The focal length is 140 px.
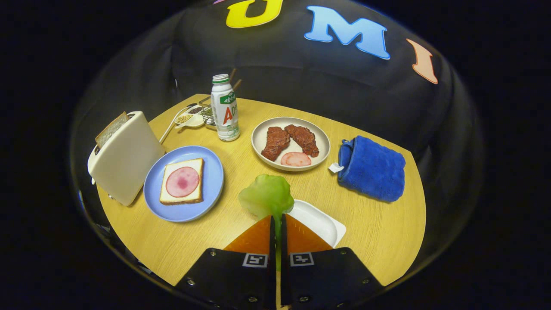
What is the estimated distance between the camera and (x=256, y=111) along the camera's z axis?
0.52 m

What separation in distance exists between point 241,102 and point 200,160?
1.378 ft

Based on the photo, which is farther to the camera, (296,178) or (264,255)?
(296,178)

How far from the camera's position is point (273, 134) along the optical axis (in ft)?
1.25

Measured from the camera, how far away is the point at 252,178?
1.001 ft

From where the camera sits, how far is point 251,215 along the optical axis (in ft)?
0.80

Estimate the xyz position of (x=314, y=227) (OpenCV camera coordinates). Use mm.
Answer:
(62, 135, 215)

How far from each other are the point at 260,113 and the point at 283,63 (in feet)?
0.86

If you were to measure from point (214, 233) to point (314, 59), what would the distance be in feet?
2.18

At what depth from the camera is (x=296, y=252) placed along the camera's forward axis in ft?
0.25

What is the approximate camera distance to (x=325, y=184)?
0.30 meters

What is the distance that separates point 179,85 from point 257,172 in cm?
94.6

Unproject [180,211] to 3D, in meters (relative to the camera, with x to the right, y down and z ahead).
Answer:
(-0.198, 0.117, 0.214)

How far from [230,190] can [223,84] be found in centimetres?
26.8

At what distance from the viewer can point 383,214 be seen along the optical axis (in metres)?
0.24

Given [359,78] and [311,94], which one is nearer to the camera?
[359,78]

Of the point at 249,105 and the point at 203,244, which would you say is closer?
the point at 203,244

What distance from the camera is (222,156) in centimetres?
34.7

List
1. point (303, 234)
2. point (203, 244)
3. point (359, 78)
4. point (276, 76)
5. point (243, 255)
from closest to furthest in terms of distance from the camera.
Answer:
point (243, 255) → point (303, 234) → point (203, 244) → point (359, 78) → point (276, 76)

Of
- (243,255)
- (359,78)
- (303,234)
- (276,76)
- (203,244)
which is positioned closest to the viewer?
(243,255)

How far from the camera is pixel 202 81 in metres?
0.59

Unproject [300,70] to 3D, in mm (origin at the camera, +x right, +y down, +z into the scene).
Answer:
(81, -404, 439)

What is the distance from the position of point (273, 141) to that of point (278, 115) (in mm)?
197
